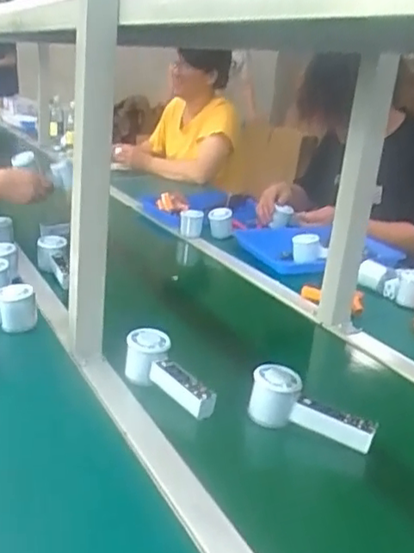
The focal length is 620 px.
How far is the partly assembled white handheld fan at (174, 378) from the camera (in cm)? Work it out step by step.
Edges: (126, 345), (216, 396)
True span ≈ 13.4 cm
Span in pixels = √((216 − 126)² + (396 − 345)²) = 103 px
Distance from the camera = focal length × true span / span in pixels = 620 × 13.4 / 103 = 80.7 cm
